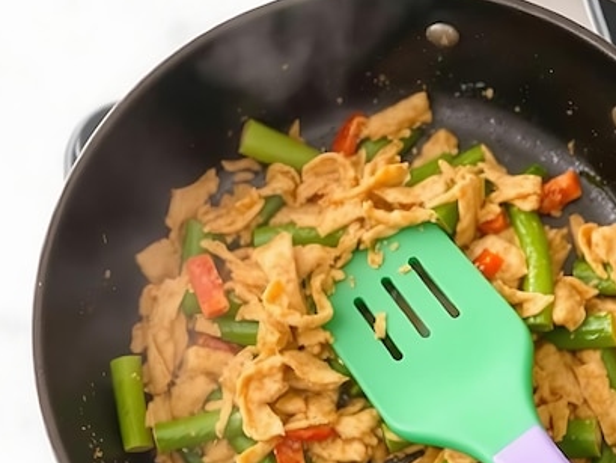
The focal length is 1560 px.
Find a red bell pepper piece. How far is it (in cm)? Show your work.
Location: (207, 285)
Edges: (195, 255), (219, 315)
Size in pixels = sqrt((219 - 195)**2 + (315 - 255)**2) = 65 px
Real size ~ 2.5 cm
Distance from the camera = focal length * real size / size in pixels = 1560 * 2.5 / 65 = 60.0 cm
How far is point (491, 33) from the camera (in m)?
0.589
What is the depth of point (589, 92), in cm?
59.1
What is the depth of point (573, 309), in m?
0.587
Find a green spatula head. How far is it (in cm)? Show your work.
Location: (436, 344)
Edges: (363, 251), (505, 444)
Size in pixels = sqrt((505 - 363)**2 + (444 - 251)**2) = 240 px
Real size ~ 8.7 cm
Distance from the camera = focal length * real size / size in pixels = 1560 * 8.7 / 240 = 56.5 cm
